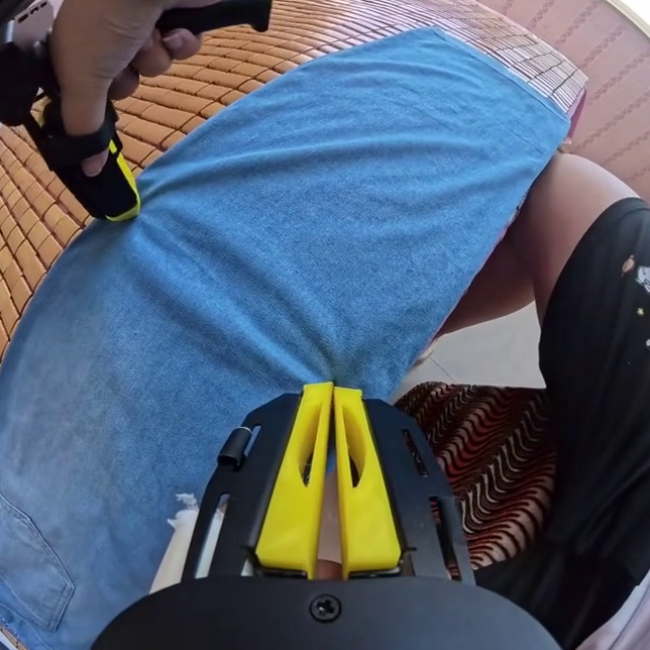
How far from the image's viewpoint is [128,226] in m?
0.206

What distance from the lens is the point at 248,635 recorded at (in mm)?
30

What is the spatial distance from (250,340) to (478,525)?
0.310 metres

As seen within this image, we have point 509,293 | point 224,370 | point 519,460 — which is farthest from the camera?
point 509,293

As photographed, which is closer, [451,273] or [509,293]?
[451,273]

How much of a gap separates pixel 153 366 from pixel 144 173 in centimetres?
18.3

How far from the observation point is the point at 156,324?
7.47 inches

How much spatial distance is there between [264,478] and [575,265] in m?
0.340

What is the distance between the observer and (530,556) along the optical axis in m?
0.156

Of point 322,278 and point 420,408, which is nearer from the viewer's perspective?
point 322,278

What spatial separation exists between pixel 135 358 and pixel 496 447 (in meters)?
0.414

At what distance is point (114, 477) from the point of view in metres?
0.159

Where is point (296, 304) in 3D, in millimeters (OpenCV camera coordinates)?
(-20, -14, 196)

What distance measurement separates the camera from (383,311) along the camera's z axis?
0.650ft

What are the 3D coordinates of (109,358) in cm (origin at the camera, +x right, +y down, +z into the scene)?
(-16.5, 1.8, 18.1)

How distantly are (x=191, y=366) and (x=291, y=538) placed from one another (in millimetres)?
156

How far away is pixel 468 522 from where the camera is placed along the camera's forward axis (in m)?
0.250

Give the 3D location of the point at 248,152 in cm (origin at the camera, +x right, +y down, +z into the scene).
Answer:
(-6.6, -15.2, 22.5)

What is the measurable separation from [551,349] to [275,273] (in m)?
0.289

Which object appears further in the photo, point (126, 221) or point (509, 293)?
point (509, 293)

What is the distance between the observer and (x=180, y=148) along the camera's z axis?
226mm

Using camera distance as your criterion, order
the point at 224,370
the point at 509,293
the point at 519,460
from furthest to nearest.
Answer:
1. the point at 509,293
2. the point at 519,460
3. the point at 224,370

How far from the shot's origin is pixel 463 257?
215mm
